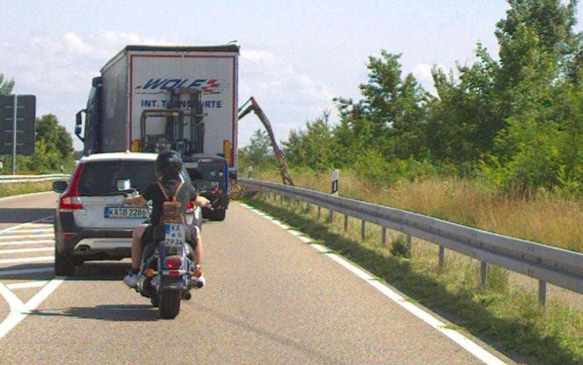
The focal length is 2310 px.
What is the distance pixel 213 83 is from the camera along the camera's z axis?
52057 mm

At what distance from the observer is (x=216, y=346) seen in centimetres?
1790

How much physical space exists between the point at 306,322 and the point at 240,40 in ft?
105

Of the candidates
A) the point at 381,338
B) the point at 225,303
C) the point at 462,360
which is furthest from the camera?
the point at 225,303

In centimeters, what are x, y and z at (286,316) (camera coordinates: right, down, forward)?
(-5, 122, 2129)

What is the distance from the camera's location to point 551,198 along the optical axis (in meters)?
43.1

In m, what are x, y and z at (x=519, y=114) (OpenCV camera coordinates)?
(7.83, -2.32, 79.46)

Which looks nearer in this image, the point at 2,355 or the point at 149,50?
the point at 2,355

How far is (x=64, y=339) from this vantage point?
730 inches

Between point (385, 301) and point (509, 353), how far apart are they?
6458 mm

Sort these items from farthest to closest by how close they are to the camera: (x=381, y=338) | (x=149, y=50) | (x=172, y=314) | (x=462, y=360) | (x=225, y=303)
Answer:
1. (x=149, y=50)
2. (x=225, y=303)
3. (x=172, y=314)
4. (x=381, y=338)
5. (x=462, y=360)

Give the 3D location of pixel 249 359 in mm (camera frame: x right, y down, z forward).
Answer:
(-304, 1280, 16772)

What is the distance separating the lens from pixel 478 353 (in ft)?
57.4

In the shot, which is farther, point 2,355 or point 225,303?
point 225,303

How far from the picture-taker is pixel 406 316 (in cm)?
2132

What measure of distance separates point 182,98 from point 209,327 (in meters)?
32.7

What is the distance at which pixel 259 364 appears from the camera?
16512 mm

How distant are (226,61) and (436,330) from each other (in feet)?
108

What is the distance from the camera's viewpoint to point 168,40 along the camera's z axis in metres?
52.4

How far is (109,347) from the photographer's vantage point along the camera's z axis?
703 inches

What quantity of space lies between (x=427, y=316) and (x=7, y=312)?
394 cm

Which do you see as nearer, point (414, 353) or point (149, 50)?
point (414, 353)

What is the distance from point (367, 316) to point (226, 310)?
4.49 ft
